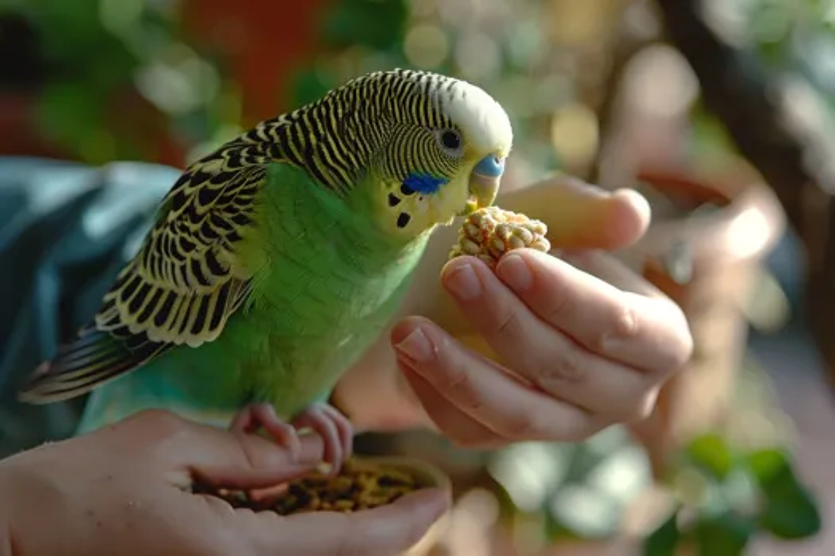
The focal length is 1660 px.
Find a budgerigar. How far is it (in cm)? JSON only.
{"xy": [283, 261], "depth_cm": 48.3}
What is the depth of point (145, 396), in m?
0.542
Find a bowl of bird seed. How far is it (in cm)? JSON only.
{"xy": [358, 485], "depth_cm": 52.6}
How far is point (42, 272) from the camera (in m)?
0.639
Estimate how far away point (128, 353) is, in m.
0.514
